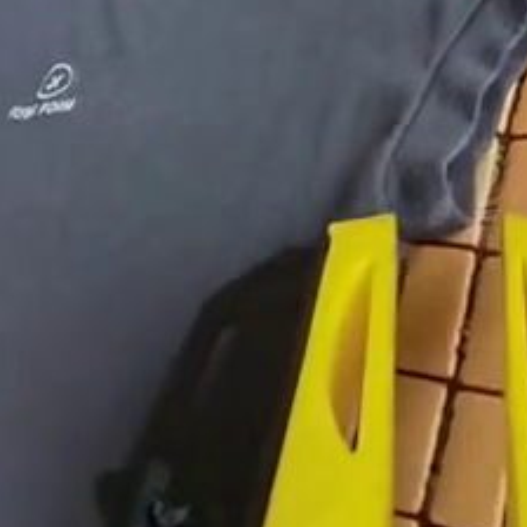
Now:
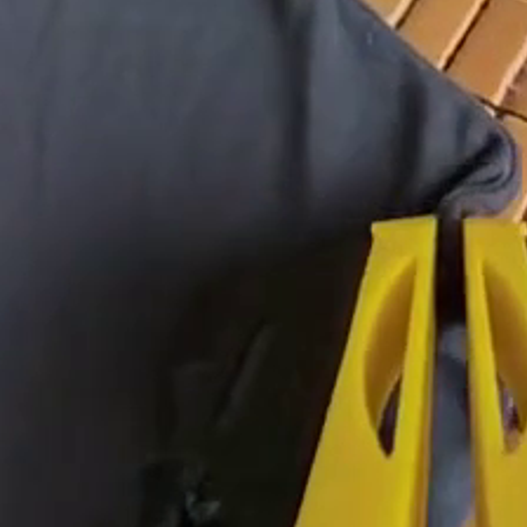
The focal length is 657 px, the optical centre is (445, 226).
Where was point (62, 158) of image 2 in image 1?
out of view
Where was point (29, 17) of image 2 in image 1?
out of view
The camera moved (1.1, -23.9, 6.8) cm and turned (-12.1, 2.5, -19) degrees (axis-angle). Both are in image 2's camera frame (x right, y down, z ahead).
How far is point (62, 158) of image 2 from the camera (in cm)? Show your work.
Same point in image 1: out of view, so can't triangulate
Estimated depth ≈ 21.4 cm
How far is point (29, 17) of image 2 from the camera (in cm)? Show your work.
Same point in image 1: out of view, so can't triangulate
Estimated depth ≈ 24.0 cm
